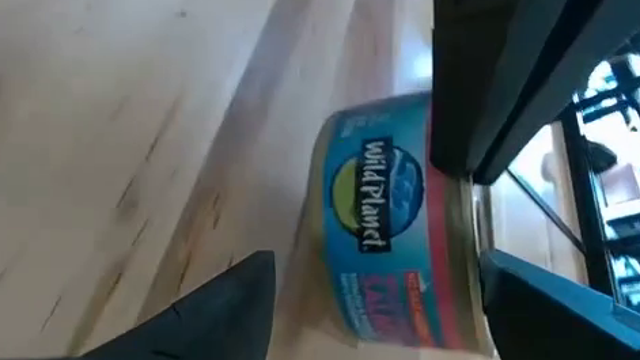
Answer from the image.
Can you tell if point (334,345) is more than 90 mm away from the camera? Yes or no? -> Yes.
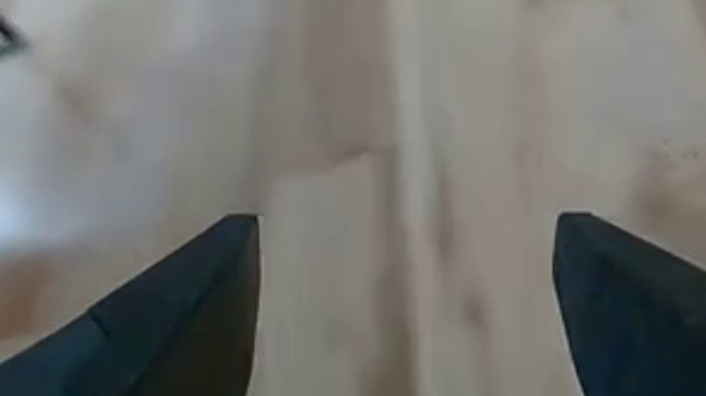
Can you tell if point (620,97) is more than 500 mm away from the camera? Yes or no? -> No.
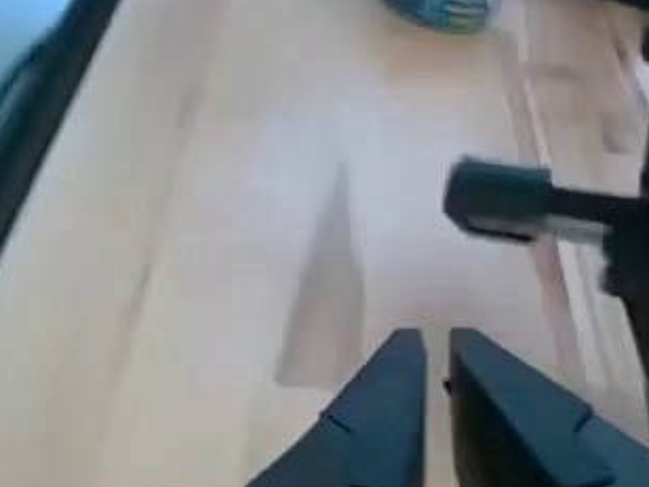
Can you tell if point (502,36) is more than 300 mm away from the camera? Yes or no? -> Yes.
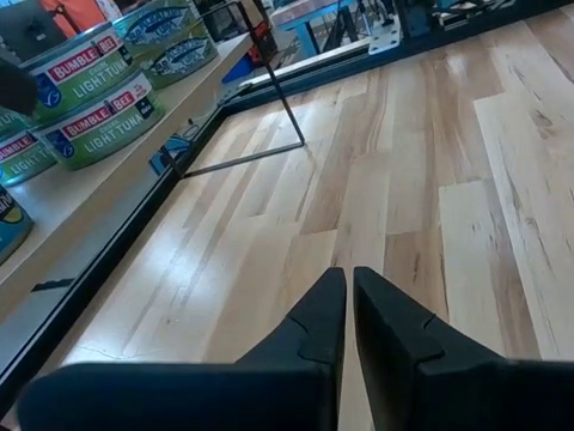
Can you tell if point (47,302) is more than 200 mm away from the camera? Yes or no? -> Yes.
